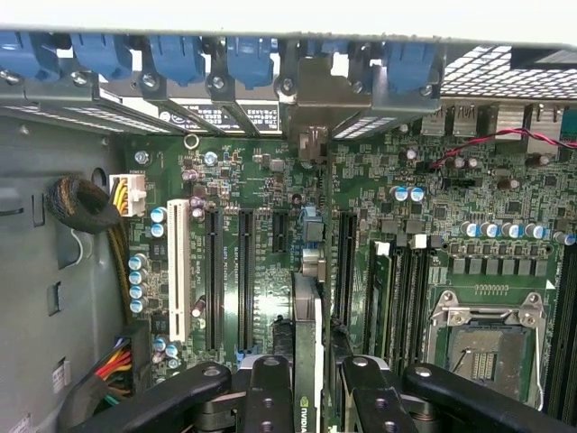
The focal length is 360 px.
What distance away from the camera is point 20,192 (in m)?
0.141

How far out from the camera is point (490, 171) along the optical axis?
21.5 cm

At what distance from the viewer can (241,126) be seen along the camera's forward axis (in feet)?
0.567

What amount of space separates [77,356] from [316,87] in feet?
0.589

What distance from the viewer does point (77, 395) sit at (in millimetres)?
172

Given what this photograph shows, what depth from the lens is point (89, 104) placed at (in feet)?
0.362

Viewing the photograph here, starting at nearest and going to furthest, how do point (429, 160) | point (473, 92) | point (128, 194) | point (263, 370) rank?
1. point (263, 370)
2. point (473, 92)
3. point (128, 194)
4. point (429, 160)

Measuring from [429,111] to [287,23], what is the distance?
6.0 centimetres

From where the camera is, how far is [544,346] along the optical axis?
231mm

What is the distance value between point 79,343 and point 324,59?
0.599 feet

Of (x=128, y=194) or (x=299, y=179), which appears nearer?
(x=128, y=194)

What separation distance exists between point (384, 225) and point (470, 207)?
0.055 metres

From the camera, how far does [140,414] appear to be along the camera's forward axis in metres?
0.081

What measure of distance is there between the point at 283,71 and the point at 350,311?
162 millimetres

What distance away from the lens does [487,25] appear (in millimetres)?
63

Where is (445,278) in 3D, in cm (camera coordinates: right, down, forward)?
(10.0, 3.6, 22.4)

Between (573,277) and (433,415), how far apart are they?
192mm

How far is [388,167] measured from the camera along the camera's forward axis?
0.214m

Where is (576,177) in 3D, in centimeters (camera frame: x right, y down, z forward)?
(17.8, -2.7, 21.6)

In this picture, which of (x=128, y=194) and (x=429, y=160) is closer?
(x=128, y=194)

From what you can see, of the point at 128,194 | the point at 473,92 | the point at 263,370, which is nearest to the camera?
the point at 263,370

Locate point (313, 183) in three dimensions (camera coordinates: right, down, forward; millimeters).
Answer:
(15, -22, 216)

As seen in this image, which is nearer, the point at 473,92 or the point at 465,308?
the point at 473,92
